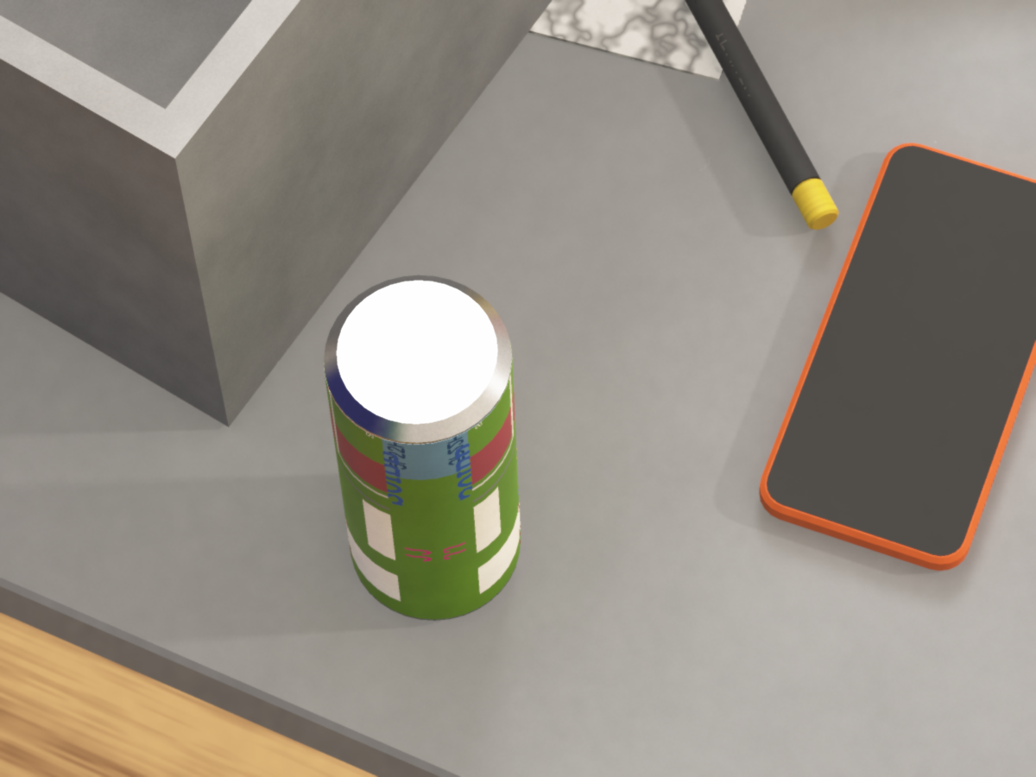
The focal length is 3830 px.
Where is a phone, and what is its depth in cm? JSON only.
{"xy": [915, 363], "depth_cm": 121.1}
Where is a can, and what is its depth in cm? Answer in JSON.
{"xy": [426, 445], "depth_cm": 106.8}
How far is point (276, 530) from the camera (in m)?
1.198
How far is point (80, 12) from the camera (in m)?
1.280
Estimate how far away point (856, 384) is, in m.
1.208
